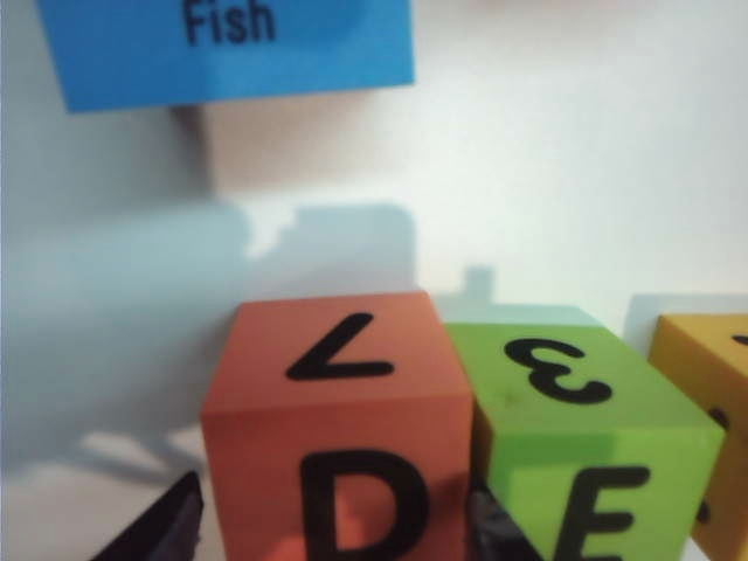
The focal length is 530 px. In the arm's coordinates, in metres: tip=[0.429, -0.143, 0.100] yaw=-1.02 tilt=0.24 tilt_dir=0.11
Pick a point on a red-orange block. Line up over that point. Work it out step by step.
Red-orange block: at (339, 434)
Going straight down, the gripper lands at: (331, 475)
Offset right in the image ≈ 0.002 m
Offset up in the image ≈ 0.009 m
Image right, in the arm's axes = (cos(yaw), sin(yaw)) = (cos(-1.02), sin(-1.02)) = (0.523, -0.852)
Image up, in the arm's axes = (-sin(yaw), cos(yaw)) = (0.852, 0.523)
Move = offset right × image right + offset up × image up = 0.002 × (0.523, -0.852) + 0.009 × (0.852, 0.523) = (0.009, 0.003) m
Goal = tip + move = (0.429, -0.143) + (0.009, 0.003) = (0.438, -0.140) m
Distance to move = √(0.009² + 0.003²) = 0.009 m
Lined up to begin with (within 0.02 m)? 0.009 < 0.02, so yes
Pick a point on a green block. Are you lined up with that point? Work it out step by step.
Green block: at (583, 434)
Going straight down, the gripper lands at: (331, 475)
Offset right in the image ≈ 0.050 m
Offset up in the image ≈ 0.005 m
Image right, in the arm's axes = (cos(yaw), sin(yaw)) = (cos(-1.02), sin(-1.02)) = (0.523, -0.852)
Image up, in the arm's axes = (-sin(yaw), cos(yaw)) = (0.852, 0.523)
Move = offset right × image right + offset up × image up = 0.050 × (0.523, -0.852) + 0.005 × (0.852, 0.523) = (0.030, -0.040) m
Goal = tip + move = (0.429, -0.143) + (0.030, -0.040) = (0.459, -0.183) m
Distance to move = √(0.030² + (-0.040)²) = 0.050 m
Lined up (within 0.02 m)? 0.050 ≥ 0.02, so no
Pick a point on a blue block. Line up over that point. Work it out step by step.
Blue block: at (228, 47)
Going straight down, the gripper lands at: (331, 475)
Offset right in the image ≈ -0.014 m
Offset up in the image ≈ 0.073 m
Image right, in the arm's axes = (cos(yaw), sin(yaw)) = (cos(-1.02), sin(-1.02)) = (0.523, -0.852)
Image up, in the arm's axes = (-sin(yaw), cos(yaw)) = (0.852, 0.523)
Move = offset right × image right + offset up × image up = -0.014 × (0.523, -0.852) + 0.073 × (0.852, 0.523) = (0.055, 0.050) m
Goal = tip + move = (0.429, -0.143) + (0.055, 0.050) = (0.484, -0.093) m
Distance to move = √(0.055² + 0.050²) = 0.074 m
Lined up to begin with (within 0.02 m)? 0.074 ≥ 0.02, so no
